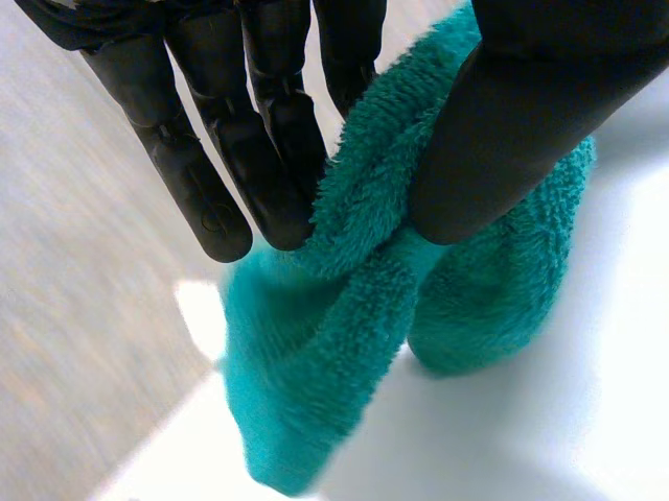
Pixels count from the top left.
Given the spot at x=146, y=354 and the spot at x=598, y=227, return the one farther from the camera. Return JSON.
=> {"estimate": "spot at x=146, y=354"}
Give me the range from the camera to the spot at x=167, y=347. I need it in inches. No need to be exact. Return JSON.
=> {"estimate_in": 22}
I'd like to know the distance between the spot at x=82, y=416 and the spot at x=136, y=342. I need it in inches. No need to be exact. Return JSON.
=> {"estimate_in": 4}
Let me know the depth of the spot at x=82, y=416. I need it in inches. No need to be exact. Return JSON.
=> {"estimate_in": 20}
